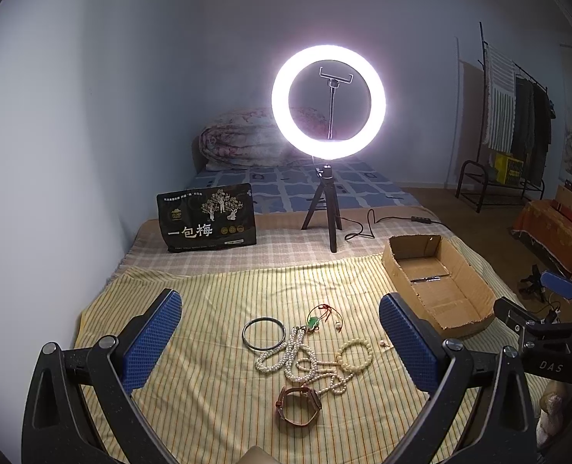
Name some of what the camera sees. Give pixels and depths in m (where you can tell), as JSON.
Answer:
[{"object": "black bag", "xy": [208, 222], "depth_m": 0.547}, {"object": "yellow striped cloth", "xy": [215, 313], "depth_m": 0.393}, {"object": "brown watch", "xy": [298, 402], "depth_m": 0.258}, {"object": "dark bangle", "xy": [264, 333]}, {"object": "cream bead bracelet", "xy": [355, 356]}, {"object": "lit ring light", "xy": [328, 101]}]

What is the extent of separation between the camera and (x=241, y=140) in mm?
1167

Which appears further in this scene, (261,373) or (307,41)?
(307,41)

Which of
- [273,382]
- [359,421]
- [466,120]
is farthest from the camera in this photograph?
[466,120]

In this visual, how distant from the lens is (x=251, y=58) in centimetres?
126.7

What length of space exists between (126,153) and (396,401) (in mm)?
813

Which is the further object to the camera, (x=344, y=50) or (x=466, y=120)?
(x=466, y=120)

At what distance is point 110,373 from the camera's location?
0.05m

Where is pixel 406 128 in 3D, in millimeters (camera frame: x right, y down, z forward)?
(1024, -864, 1681)

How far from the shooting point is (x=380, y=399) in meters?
0.25

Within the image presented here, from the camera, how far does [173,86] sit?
0.82 m

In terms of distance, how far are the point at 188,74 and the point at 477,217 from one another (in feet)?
7.27

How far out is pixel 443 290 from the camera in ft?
1.36

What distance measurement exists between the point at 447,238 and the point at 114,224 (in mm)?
922

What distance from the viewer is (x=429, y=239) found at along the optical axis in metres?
0.49

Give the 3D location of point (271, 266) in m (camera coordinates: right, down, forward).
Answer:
(-0.030, 0.076, 0.513)

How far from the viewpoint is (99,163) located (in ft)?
1.35

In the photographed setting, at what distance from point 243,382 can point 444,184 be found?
2436 millimetres
